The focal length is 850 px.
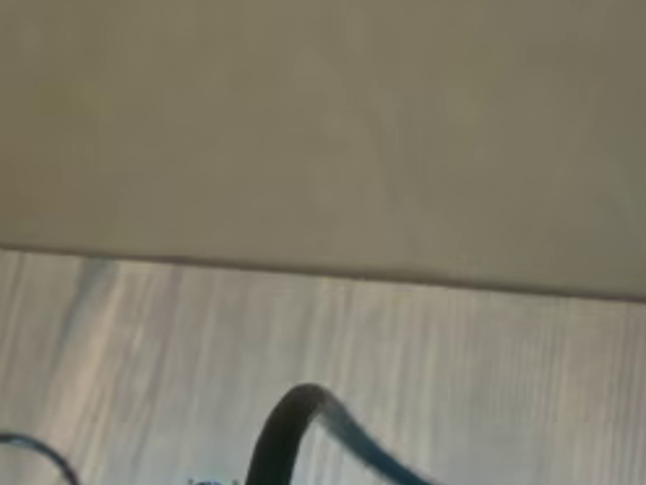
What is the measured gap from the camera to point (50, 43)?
1.016 feet

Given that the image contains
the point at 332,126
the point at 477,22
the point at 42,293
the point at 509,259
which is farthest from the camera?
the point at 42,293

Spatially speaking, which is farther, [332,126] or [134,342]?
[134,342]

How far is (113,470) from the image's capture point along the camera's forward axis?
52.2cm

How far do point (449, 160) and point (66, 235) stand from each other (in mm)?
288

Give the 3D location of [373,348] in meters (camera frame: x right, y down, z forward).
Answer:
(0.030, 0.064, 0.517)

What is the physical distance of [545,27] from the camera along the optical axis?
262mm

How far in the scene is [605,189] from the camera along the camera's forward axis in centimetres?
36.2

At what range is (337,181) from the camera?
398 mm

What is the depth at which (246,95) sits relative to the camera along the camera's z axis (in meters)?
0.327

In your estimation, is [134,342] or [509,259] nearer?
[509,259]

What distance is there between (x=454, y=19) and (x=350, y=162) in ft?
0.393

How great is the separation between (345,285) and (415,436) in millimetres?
102

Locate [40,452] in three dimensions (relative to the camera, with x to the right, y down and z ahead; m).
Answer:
(-0.182, 0.134, 0.535)

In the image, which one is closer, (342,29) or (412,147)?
(342,29)

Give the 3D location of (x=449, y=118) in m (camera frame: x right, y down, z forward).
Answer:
(0.048, -0.047, 0.324)

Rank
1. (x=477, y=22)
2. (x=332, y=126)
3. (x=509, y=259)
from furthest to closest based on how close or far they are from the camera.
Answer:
(x=509, y=259) → (x=332, y=126) → (x=477, y=22)

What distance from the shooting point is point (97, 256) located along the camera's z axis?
57.6 cm

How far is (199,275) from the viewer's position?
0.557 metres

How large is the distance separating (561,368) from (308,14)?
0.988 ft

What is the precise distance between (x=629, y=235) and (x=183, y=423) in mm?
283

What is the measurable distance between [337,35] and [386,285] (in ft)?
0.887

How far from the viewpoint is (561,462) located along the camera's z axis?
47.6 cm
